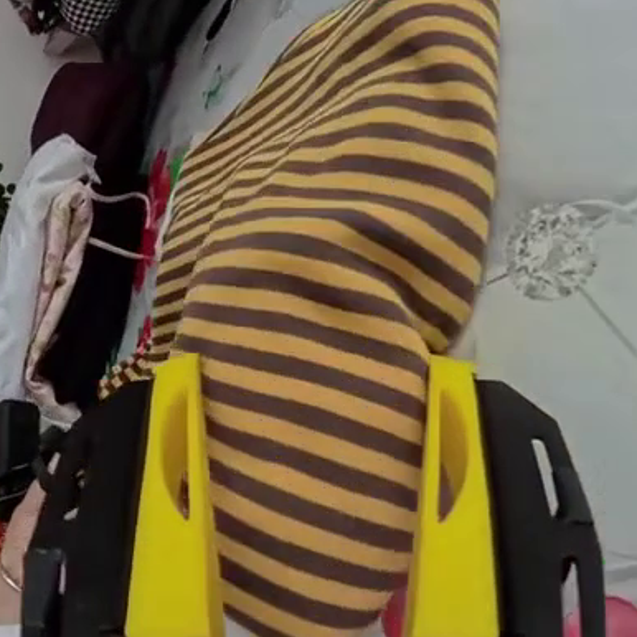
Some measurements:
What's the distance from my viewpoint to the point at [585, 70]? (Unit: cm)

17.1 cm

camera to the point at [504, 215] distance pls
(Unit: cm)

19.5 cm

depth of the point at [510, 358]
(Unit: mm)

182 mm

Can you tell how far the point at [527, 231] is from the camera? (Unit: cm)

18.5 cm

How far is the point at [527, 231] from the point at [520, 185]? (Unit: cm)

2.2 cm

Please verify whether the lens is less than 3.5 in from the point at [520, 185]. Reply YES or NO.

NO

